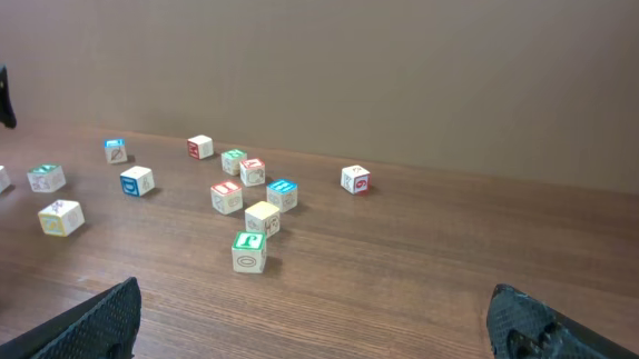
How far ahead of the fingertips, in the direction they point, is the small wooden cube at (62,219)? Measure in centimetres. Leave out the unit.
26.9
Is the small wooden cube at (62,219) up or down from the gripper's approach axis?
down
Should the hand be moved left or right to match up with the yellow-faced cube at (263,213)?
left
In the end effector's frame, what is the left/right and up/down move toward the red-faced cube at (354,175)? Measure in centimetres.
right: 5.4 and down: 15.1
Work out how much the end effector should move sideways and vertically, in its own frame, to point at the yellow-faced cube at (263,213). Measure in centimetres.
left: 6.1 and down: 14.8
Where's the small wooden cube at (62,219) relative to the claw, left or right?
left
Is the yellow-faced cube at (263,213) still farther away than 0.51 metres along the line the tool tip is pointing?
no
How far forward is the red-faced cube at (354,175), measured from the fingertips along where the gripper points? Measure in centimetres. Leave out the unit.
39.6
